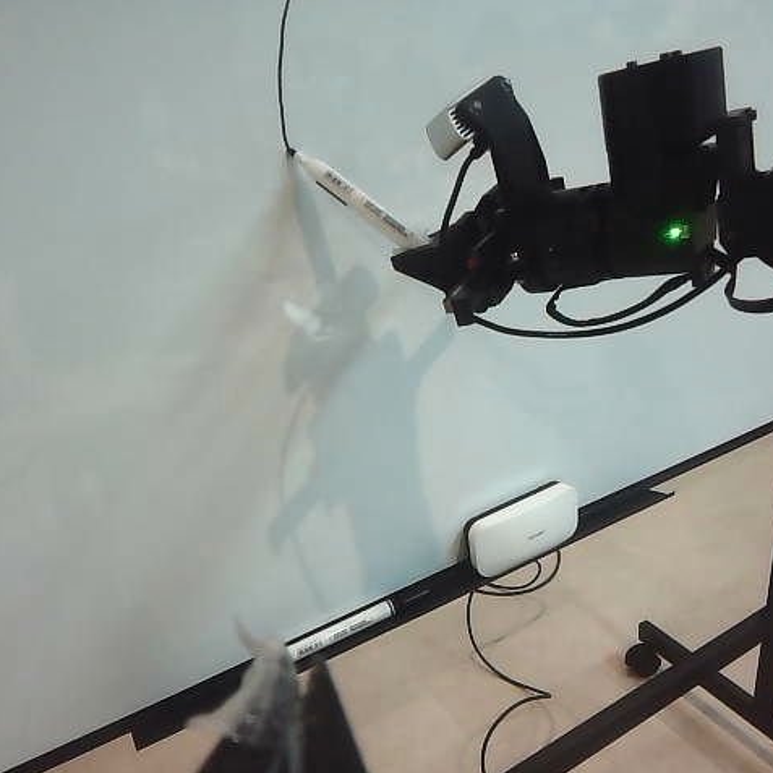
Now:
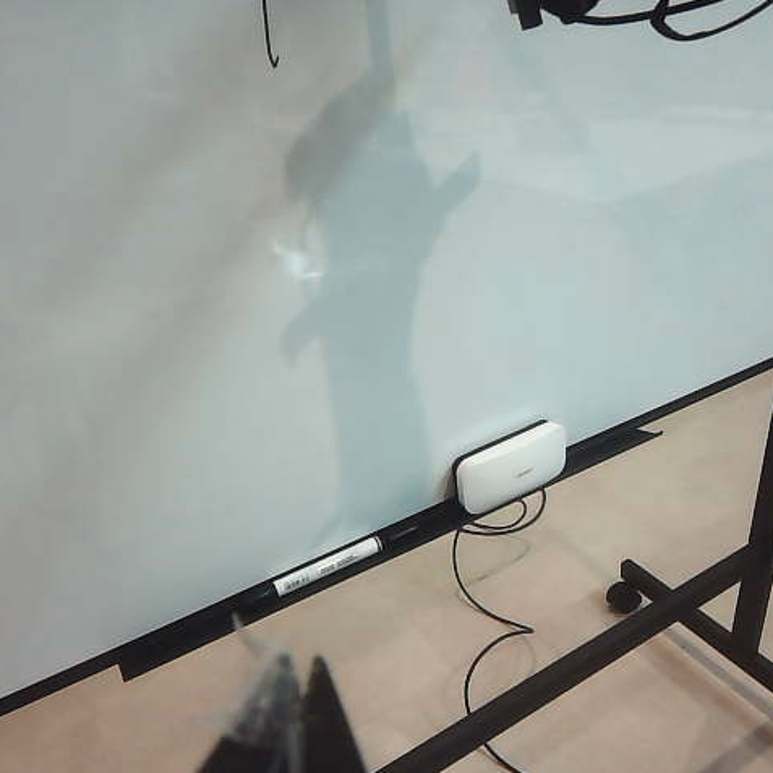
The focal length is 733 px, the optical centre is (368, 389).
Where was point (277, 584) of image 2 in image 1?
[290, 649]
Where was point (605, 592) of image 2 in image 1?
[623, 655]
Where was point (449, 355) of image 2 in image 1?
[459, 419]
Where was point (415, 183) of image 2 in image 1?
hidden
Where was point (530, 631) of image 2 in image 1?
[548, 696]
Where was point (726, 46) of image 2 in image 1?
hidden
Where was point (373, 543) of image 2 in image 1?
[386, 607]
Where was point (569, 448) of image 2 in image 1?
[581, 509]
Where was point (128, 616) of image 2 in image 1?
[142, 683]
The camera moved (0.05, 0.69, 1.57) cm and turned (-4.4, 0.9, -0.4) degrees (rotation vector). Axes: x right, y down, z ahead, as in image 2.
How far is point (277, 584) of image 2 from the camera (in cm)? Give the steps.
In image 1: (290, 649)
Lens distortion: small
With the camera's turn undone = (290, 649) rotated by (4.4, -0.9, 0.4) degrees = (279, 587)
Disparity in y = 587 - 584 = 3 px, too small to triangulate
Depth ≈ 65.9 cm
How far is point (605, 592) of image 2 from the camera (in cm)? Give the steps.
In image 1: (623, 655)
Lens distortion: small
With the camera's turn undone = (623, 655) rotated by (4.4, -0.9, 0.4) degrees = (603, 593)
Disparity in x = 603 - 605 = -2 px, too small to triangulate
Depth ≈ 150.2 cm
